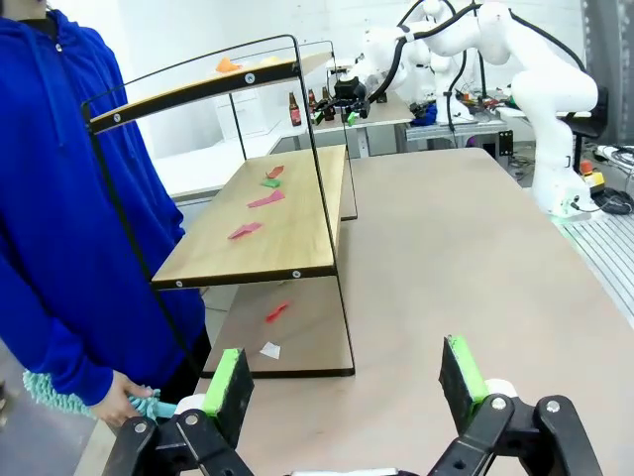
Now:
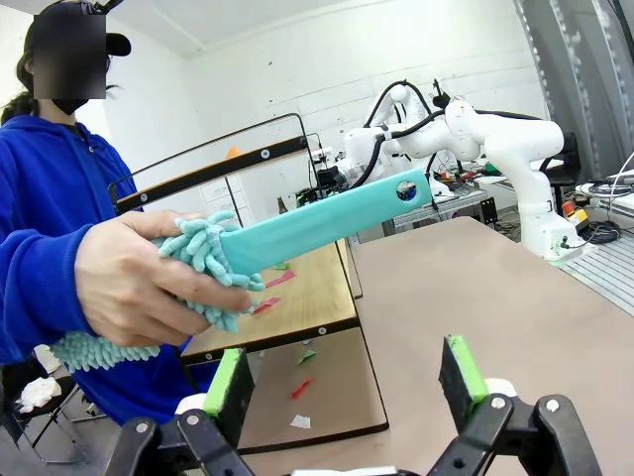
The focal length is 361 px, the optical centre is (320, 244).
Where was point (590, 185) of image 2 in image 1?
[614, 150]
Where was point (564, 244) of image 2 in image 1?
[574, 204]
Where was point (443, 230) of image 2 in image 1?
[455, 161]
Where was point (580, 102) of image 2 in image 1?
[619, 60]
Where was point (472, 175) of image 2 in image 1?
[494, 103]
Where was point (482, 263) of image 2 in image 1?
[487, 207]
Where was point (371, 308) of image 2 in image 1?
[364, 232]
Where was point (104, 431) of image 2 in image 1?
hidden
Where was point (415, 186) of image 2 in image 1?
moved
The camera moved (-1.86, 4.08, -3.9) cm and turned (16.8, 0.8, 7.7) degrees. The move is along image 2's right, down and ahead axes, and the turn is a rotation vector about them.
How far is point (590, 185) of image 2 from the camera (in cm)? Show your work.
Match in image 1: (614, 150)
Lens distortion: too large to triangulate
Estimated depth ≈ 110.9 cm
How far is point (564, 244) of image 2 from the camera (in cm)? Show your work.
Match in image 1: (574, 204)
Lens distortion: too large to triangulate
Estimated depth ≈ 87.7 cm
